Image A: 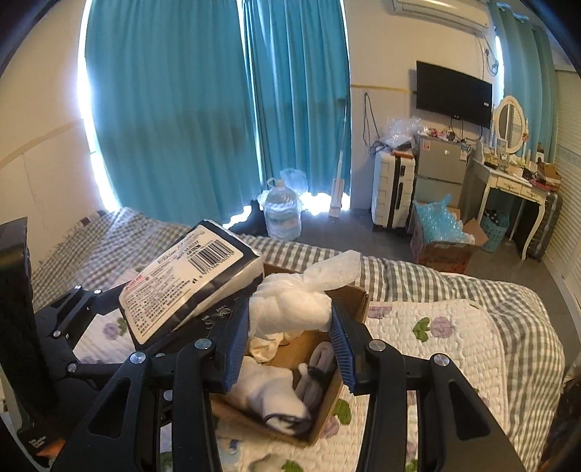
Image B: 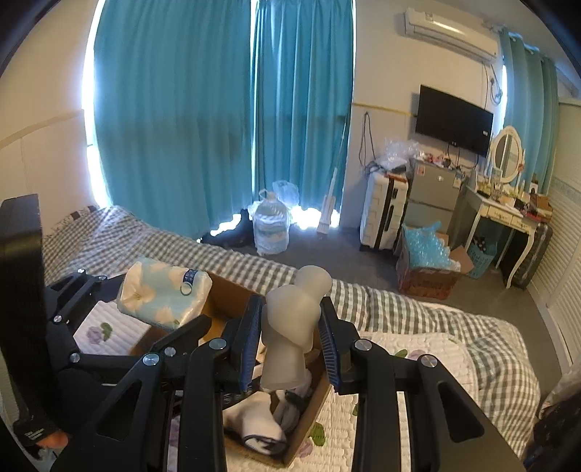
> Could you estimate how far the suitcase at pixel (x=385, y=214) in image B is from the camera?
150 centimeters
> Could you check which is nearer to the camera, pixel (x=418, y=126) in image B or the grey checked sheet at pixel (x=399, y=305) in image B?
The grey checked sheet at pixel (x=399, y=305) in image B
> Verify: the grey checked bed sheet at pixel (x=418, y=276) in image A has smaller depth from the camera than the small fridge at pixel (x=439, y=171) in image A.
Yes
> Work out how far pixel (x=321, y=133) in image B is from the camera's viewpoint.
180 centimeters
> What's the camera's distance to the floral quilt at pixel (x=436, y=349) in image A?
25 centimeters
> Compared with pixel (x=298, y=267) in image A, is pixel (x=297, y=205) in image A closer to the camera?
No
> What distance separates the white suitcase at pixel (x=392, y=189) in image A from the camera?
144 centimeters
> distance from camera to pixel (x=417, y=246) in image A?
131 centimeters
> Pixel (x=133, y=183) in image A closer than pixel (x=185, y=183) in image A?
Yes
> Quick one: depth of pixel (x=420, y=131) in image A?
126 centimeters
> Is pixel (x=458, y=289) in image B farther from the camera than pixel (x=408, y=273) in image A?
Yes
